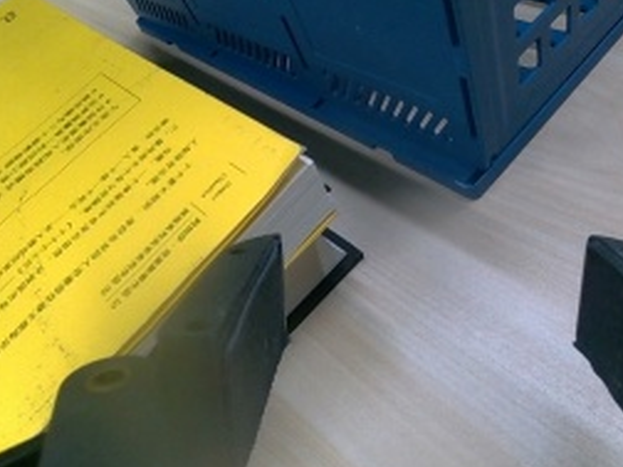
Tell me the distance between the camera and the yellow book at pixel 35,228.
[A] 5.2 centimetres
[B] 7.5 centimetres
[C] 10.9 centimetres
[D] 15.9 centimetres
[D] 15.9 centimetres
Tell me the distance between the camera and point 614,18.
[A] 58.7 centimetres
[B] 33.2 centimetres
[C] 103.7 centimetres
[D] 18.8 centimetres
[D] 18.8 centimetres
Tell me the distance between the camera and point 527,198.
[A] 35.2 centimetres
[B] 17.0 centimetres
[B] 17.0 centimetres
